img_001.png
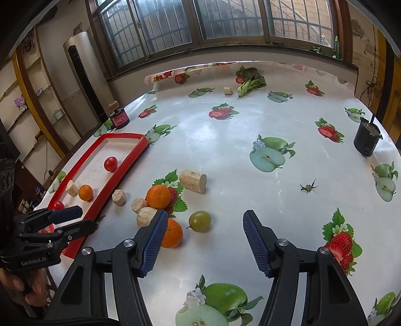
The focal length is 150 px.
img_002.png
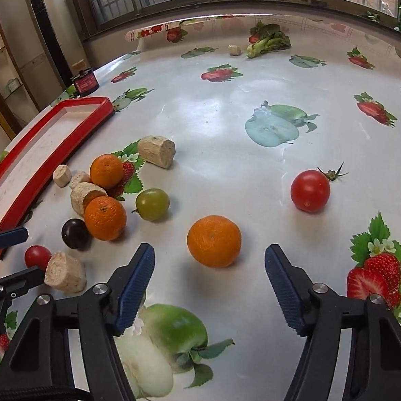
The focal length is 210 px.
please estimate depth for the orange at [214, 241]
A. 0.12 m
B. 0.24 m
A
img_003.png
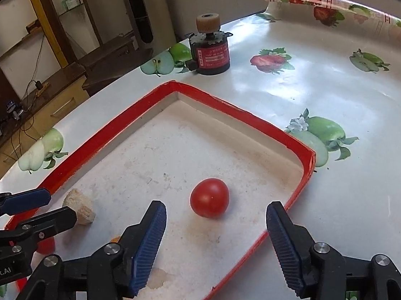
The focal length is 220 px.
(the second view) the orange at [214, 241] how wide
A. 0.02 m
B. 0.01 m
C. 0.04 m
C
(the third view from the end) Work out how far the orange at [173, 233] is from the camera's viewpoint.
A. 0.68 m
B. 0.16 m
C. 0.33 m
B
